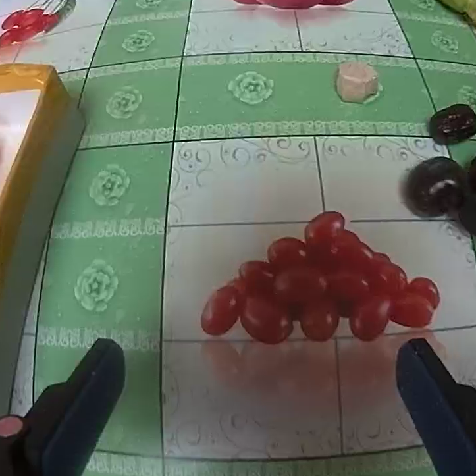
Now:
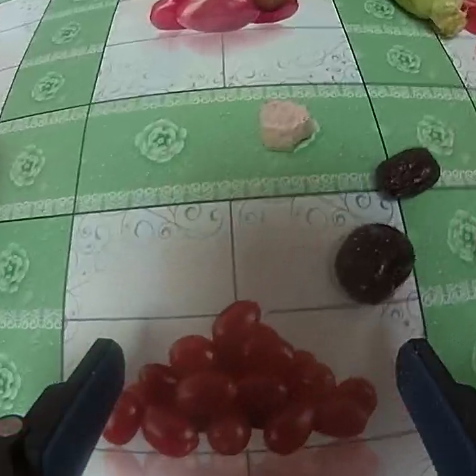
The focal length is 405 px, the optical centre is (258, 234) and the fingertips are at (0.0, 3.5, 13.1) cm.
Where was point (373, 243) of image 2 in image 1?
[436, 167]
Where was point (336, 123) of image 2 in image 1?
[395, 85]
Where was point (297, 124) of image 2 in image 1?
[369, 79]
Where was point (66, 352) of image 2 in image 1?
[168, 253]
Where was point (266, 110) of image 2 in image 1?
[343, 67]
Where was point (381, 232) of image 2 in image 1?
[442, 162]
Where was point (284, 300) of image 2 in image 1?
[363, 213]
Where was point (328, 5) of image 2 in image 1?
out of view
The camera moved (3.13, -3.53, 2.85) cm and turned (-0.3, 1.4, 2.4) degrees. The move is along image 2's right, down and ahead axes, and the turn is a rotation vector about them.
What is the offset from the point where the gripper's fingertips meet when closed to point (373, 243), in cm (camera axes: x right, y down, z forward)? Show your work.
Match in image 1: (436, 167)
Lens distortion: too large to triangulate
Depth by eye ≈ 13.0 cm
Right of the camera = (x − centre x) × depth / focal length = (373 − 258) × 13.0 / 405 = 3.7 cm
Down from the camera = (y − centre y) × depth / focal length = (243 − 234) × 13.0 / 405 = 0.3 cm
Offset = (right, down, depth) − fingertips = (3.7, 0.3, 13.0) − (0.0, 3.5, 13.1) = (3.7, -3.2, -0.1) cm
Would the fingertips close on that exact spot? no
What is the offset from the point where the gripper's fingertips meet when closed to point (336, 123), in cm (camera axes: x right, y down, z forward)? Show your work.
Match in image 1: (395, 85)
Lens distortion: too large to triangulate
Depth by eye ≈ 17.4 cm
Right of the camera ≈ 3.5 cm
Down from the camera ≈ -4.9 cm
Offset = (right, down, depth) − fingertips = (3.5, -4.9, 17.4) − (0.0, 3.5, 13.1) = (3.5, -8.4, 4.3) cm
Would the fingertips close on that exact spot? no
